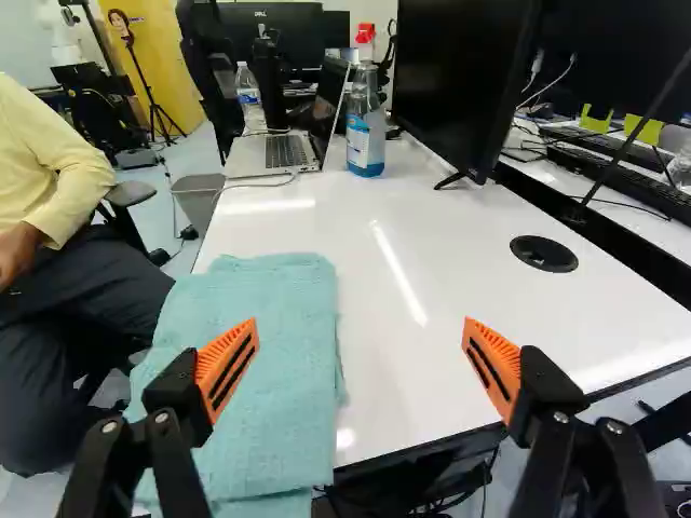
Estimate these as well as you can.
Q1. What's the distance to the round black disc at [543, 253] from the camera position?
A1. Roughly 376 millimetres from the viewpoint.

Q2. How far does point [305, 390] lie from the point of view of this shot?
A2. Depth: 214 millimetres.

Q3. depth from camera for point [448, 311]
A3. Maybe 296 millimetres.

